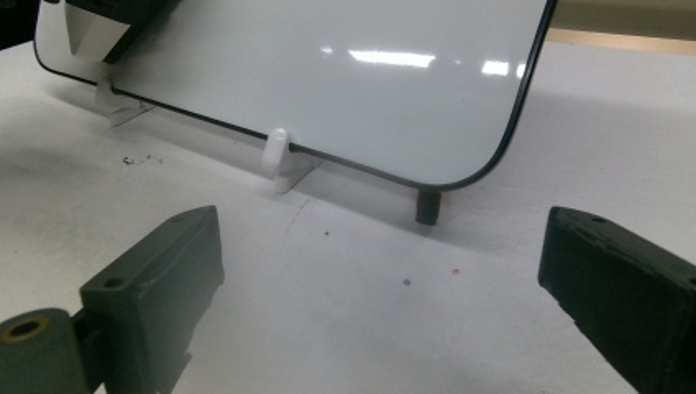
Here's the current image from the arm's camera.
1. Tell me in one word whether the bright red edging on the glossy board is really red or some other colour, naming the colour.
Black
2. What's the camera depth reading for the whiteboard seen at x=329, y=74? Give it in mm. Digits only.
177
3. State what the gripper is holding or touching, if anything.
Nothing; its fingers are open and empty.
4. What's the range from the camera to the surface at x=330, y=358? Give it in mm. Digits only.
138
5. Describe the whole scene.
A glossy white board with rounded corners and a dark edge rests on small white supports above a pale, slightly marked surface. Lights reflect off the board, and a dark object sits at the upper left. Two dark gripper fingers reach in from the left and right at the bottom.
